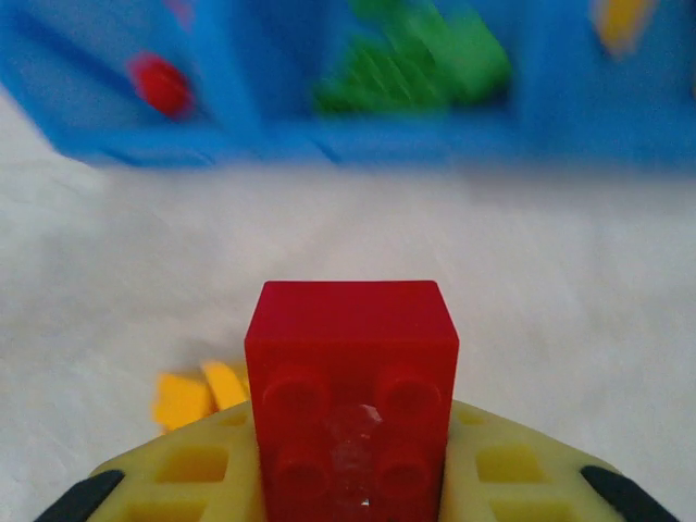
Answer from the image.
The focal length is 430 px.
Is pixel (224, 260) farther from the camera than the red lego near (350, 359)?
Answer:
yes
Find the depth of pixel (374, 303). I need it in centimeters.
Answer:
approximately 7.1 cm
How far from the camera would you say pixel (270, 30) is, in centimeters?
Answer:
approximately 23.2 cm
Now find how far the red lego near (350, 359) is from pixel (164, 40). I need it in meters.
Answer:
approximately 0.371 m
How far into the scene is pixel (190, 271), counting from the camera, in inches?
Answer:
approximately 12.3 in
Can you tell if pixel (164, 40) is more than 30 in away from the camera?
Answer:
no
